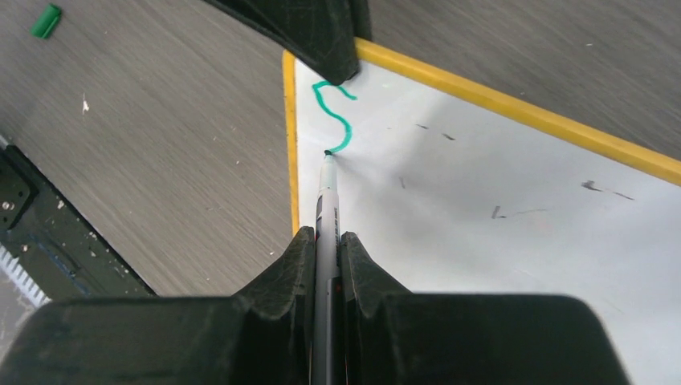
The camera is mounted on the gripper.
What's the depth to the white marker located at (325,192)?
Approx. 15.3 cm.
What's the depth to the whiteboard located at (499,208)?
Approx. 15.9 cm.
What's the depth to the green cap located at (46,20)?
Approx. 37.9 cm.
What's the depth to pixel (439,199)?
Approx. 17.4 cm.
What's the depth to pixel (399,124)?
Approx. 14.9 cm.
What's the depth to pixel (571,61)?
Approx. 26.9 cm.
